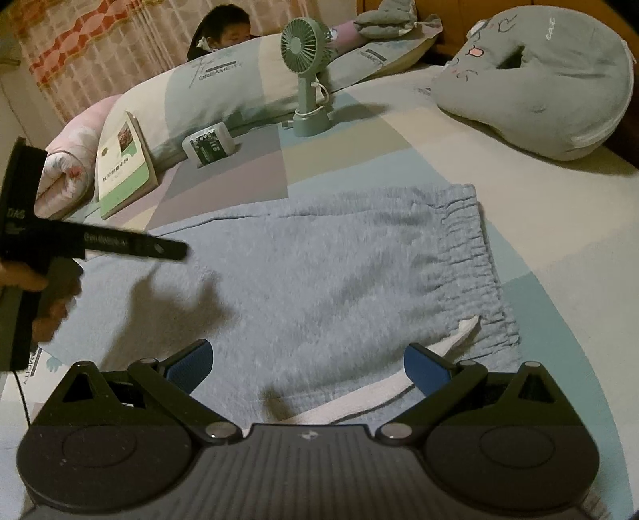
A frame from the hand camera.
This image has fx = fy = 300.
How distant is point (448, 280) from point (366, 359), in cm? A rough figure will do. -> 7 cm
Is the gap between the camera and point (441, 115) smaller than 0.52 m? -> yes
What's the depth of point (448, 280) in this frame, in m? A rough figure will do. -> 0.18 m
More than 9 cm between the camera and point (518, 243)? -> yes
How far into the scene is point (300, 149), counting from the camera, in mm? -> 430 mm
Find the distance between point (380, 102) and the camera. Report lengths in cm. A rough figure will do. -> 49 cm
